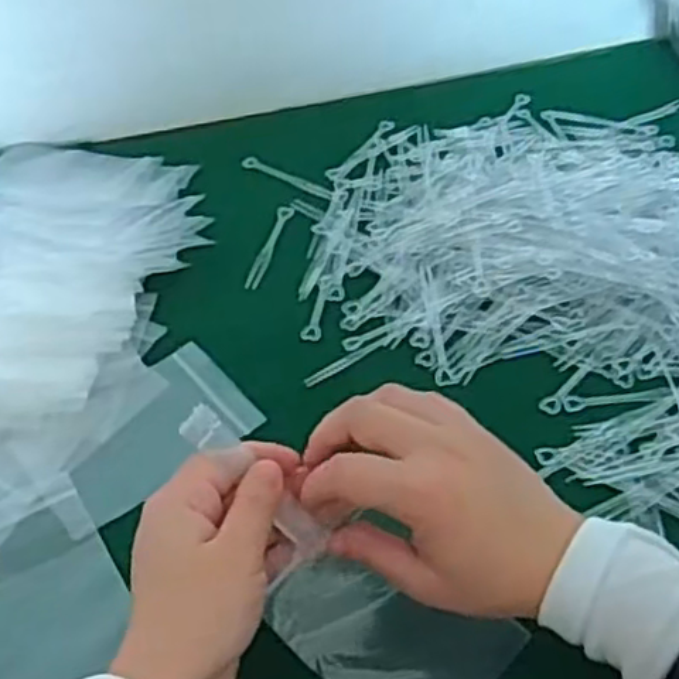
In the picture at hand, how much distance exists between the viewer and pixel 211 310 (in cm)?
58.0

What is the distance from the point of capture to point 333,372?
1.767ft

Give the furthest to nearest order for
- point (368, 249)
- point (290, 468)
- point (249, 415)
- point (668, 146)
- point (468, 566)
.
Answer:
point (668, 146)
point (368, 249)
point (249, 415)
point (290, 468)
point (468, 566)

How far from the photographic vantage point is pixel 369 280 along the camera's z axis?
590mm

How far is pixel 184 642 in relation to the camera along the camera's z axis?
1.151 feet

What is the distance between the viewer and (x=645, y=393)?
0.51m

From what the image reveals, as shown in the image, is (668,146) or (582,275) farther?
(668,146)

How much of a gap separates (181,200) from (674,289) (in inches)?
12.94

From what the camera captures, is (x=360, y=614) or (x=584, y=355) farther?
(x=584, y=355)

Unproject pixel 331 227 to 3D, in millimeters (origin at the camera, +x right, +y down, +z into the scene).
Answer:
(-4, -76, 631)

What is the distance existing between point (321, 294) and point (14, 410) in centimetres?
19.7

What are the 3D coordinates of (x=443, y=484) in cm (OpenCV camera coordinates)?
(4.2, 5.9, 36.1)

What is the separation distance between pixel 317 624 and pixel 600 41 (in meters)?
0.56

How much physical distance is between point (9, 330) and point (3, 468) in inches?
3.29

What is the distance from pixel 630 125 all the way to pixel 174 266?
14.16 inches

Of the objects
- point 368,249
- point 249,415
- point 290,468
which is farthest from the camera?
point 368,249

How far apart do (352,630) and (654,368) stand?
0.23m

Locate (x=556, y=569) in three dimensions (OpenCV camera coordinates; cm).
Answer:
(9.0, 9.5, 36.5)

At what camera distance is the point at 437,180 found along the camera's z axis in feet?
2.11

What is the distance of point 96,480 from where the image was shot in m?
0.49

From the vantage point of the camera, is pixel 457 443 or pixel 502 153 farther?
pixel 502 153

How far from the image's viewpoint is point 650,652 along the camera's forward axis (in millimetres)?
348

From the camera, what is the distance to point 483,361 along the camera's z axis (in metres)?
0.54
